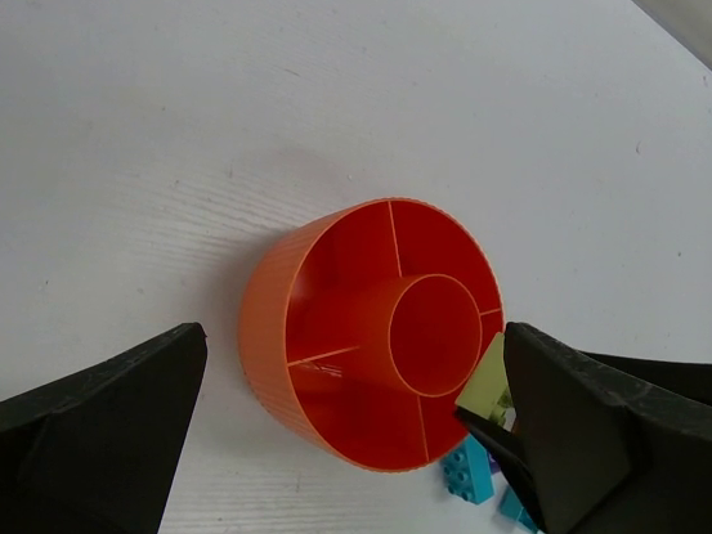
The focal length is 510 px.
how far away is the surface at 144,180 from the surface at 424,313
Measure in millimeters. The 3D distance between the surface at 424,313 and the surface at 144,180 comes to 180mm.
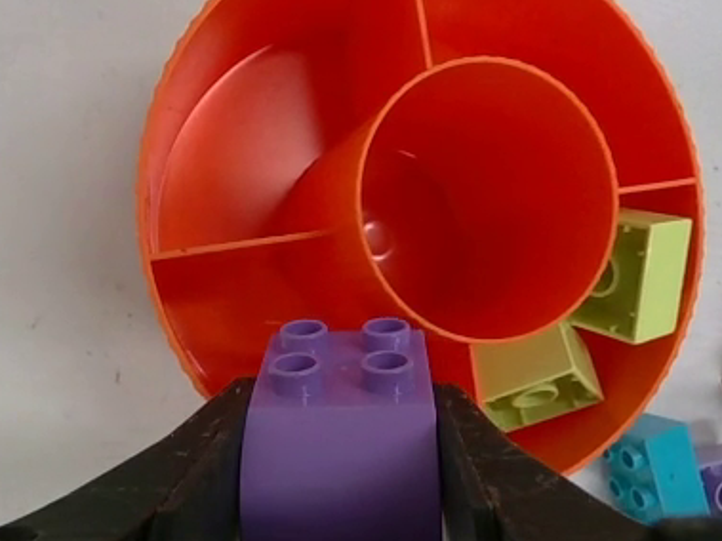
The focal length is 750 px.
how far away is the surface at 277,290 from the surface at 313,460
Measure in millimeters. The 3D distance between the surface at 313,460 and the surface at 277,290 comes to 90mm.
